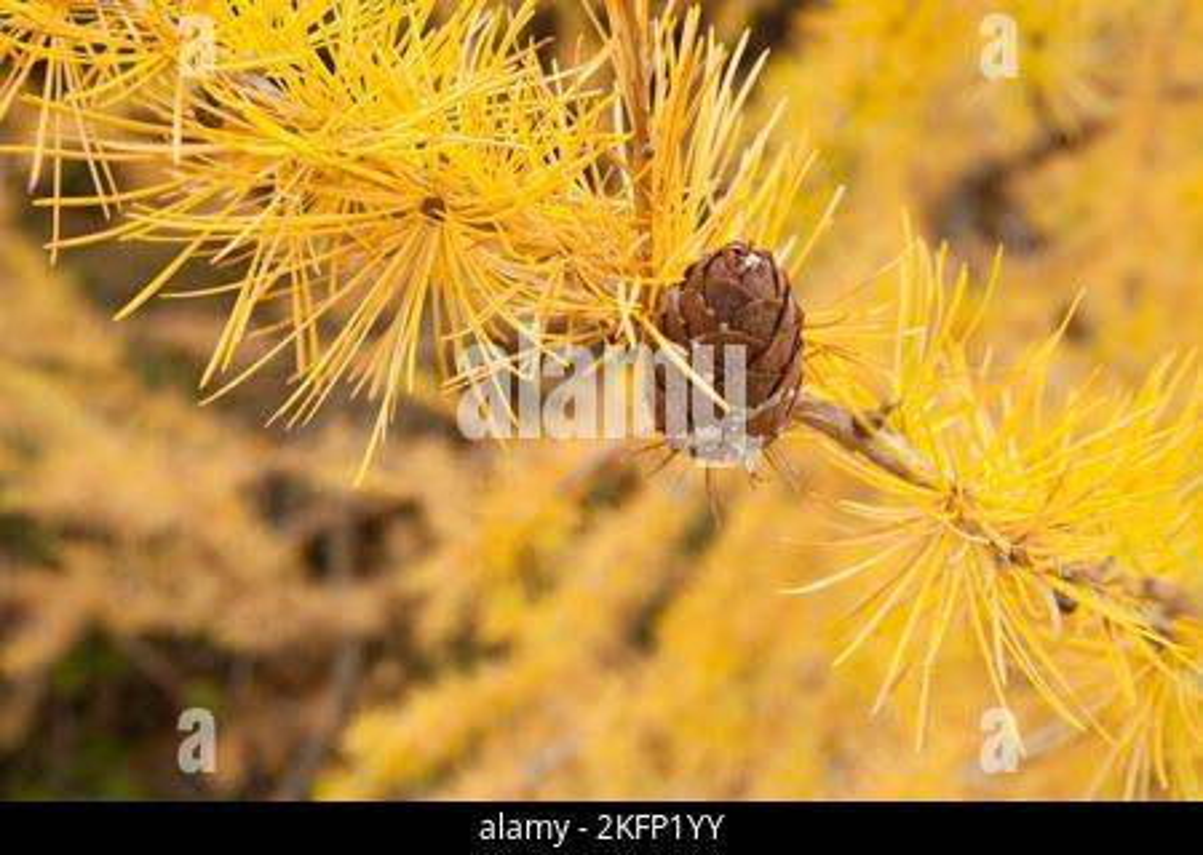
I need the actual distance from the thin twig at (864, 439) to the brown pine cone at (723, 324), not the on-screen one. 3.7 cm
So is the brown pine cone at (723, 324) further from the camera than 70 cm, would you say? no
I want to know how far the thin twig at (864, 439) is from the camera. 32.5 cm
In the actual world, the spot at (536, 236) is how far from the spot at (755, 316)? 3.5 cm
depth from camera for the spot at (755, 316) 30.2 cm
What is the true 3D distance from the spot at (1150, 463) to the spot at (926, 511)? 3.5 cm
